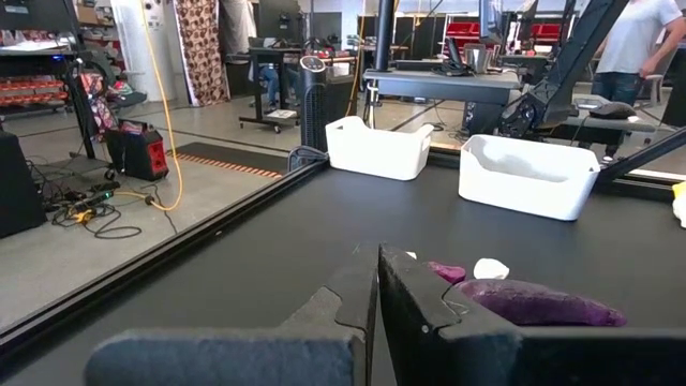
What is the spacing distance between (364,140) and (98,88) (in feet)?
10.739

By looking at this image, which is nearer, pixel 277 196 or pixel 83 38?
pixel 277 196

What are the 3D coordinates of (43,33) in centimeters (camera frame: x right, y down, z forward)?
(-205.0, -110.3, 233.2)

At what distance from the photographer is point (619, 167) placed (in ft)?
2.020

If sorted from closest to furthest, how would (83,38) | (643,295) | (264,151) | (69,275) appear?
(643,295) < (69,275) < (83,38) < (264,151)

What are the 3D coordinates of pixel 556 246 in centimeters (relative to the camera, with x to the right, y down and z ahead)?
(28.3, 6.6, 46.2)

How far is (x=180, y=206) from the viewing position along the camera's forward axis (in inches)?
97.66

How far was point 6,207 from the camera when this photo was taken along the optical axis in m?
2.014

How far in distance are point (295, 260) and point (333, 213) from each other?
0.427 feet

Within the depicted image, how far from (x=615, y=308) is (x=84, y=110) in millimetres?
3701

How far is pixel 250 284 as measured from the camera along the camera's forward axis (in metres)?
0.382

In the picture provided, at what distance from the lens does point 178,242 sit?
0.423 m

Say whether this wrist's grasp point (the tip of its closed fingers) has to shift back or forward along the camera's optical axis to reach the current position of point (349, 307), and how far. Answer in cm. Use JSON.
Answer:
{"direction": "back", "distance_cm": 4.4}

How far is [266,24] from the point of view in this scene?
3.121 metres

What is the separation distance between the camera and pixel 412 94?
3.687ft

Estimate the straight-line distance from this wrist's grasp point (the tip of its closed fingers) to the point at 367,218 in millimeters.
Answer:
416

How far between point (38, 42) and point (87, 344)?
9.848 feet

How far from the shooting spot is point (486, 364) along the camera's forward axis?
4.2 centimetres

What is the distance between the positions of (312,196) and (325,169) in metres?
0.131

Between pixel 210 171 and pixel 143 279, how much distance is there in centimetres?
289.1

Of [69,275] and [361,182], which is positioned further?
[69,275]

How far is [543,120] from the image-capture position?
0.619 meters

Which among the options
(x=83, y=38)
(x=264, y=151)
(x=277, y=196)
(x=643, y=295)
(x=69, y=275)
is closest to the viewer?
(x=643, y=295)

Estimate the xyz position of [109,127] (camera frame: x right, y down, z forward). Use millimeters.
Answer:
(-2158, -635, 3144)

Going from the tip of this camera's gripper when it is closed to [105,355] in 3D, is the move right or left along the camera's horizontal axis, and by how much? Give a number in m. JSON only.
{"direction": "left", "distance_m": 0.035}

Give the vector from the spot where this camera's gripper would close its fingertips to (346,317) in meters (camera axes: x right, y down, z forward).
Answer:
(-0.010, 0.002, -0.048)
